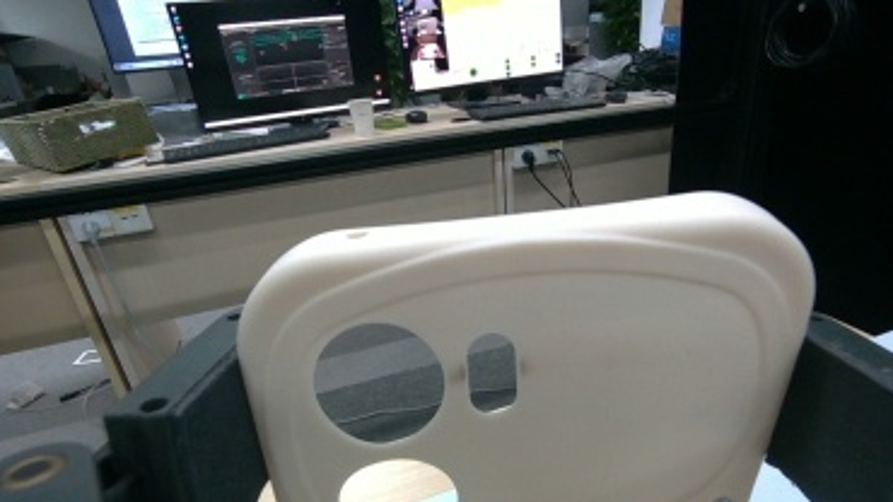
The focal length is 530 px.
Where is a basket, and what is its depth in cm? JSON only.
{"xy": [61, 138], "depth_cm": 133.1}
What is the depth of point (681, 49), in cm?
121.3
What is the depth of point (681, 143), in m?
1.309
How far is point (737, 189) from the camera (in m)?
1.328
